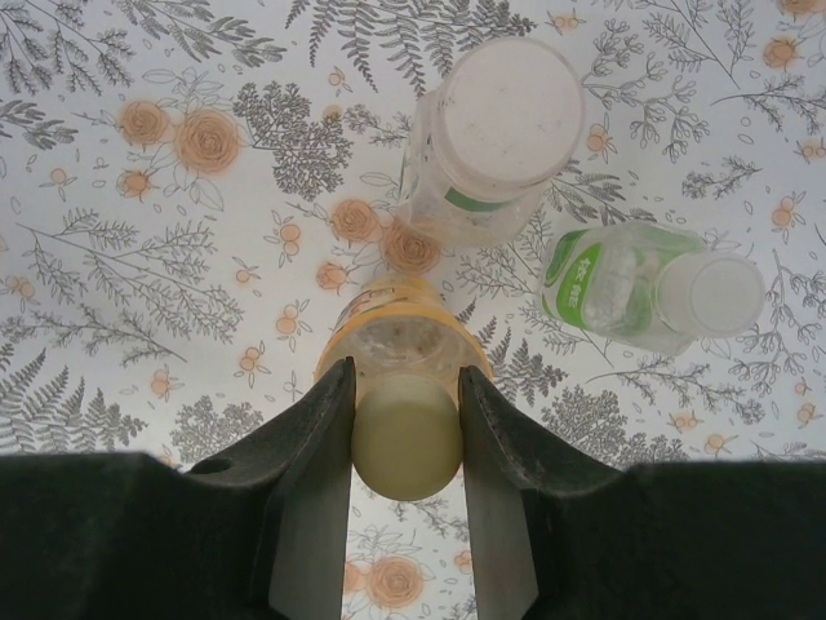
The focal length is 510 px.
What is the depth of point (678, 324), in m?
0.20
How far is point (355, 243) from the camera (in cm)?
33.5
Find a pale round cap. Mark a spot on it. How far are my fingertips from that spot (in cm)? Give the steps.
Where the fingertips would meet: at (409, 373), depth ≈ 14.9 cm
Pale round cap: at (405, 429), depth ≈ 12.9 cm
Forward = object depth - fingertip depth = 12.9 - 14.9 = -2.0 cm
Right of the fingertips ≈ -0.1 cm
Down from the fingertips ≈ 1.2 cm
Straight-line distance = √(forward² + right² + down²) = √((-2.0)² + (-0.1)² + 1.2²) = 2.3 cm
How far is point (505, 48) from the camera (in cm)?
13.1
